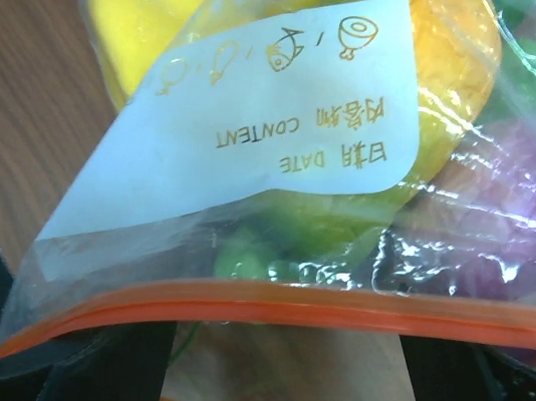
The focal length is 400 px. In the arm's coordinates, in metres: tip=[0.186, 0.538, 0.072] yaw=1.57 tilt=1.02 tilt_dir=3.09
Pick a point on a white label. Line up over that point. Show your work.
White label: pixel (297, 100)
Spot straight below the gripper: (278, 297)
Error right in the picture ≈ 0.002 m
Error up in the picture ≈ 0.056 m
Picture right, in the arm's axes = (cos(yaw), sin(yaw)) = (cos(1.57), sin(1.57)) = (0.001, 1.000)
Picture up, in the arm's axes = (-sin(yaw), cos(yaw)) = (-1.000, 0.001)
Move = error right * picture right + error up * picture up = 0.002 * (0.001, 1.000) + 0.056 * (-1.000, 0.001) = (-0.056, 0.002) m
Target = tip + move = (0.186, 0.538) + (-0.056, 0.002) = (0.130, 0.540) m
Length of the move = sqrt((-0.056)^2 + 0.002^2) = 0.056 m
Already lined up (within 0.02 m)? 0.056 >= 0.02, so no
